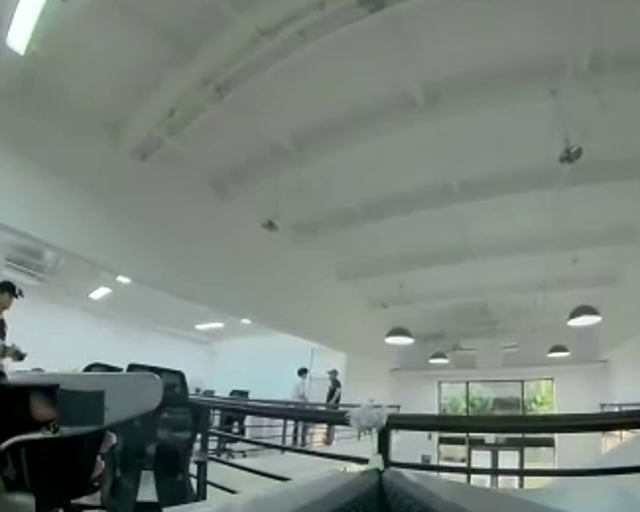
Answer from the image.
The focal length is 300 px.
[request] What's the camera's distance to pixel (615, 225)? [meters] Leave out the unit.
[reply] 2.84
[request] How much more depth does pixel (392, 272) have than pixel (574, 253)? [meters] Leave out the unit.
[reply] 1.49
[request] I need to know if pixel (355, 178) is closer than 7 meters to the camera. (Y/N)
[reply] Y
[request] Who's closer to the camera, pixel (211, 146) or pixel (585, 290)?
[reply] pixel (211, 146)
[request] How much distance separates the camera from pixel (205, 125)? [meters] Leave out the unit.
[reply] 2.96
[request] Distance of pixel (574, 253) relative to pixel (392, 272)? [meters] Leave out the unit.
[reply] 2.89
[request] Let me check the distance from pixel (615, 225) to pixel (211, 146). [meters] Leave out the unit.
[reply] 5.02
